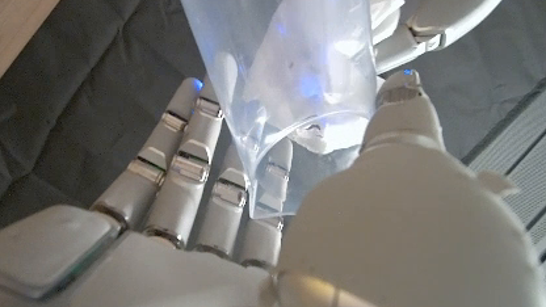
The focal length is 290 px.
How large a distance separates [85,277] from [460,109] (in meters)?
0.847

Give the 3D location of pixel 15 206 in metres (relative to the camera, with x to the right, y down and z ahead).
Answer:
(-0.458, 0.086, 0.453)

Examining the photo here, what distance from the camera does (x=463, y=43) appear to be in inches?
27.79

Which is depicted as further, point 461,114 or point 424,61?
point 461,114

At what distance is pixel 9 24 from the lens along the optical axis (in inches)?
12.66

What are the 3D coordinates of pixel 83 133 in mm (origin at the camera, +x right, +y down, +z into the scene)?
(-328, -33, 467)

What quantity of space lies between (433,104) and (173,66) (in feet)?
1.883

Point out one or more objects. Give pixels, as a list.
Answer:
- cup [288,45]

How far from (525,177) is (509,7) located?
0.424 meters

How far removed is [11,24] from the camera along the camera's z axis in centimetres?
32.4

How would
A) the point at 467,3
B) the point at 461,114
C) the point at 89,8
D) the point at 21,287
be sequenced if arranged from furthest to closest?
1. the point at 461,114
2. the point at 89,8
3. the point at 467,3
4. the point at 21,287

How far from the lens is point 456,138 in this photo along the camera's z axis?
779 mm

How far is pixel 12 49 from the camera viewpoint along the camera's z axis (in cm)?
36.8

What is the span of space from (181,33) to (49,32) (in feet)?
0.652

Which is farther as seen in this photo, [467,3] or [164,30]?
[164,30]

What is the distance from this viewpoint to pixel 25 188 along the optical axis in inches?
17.83

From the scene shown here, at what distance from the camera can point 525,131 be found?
83.4cm

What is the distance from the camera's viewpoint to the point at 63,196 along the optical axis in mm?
480
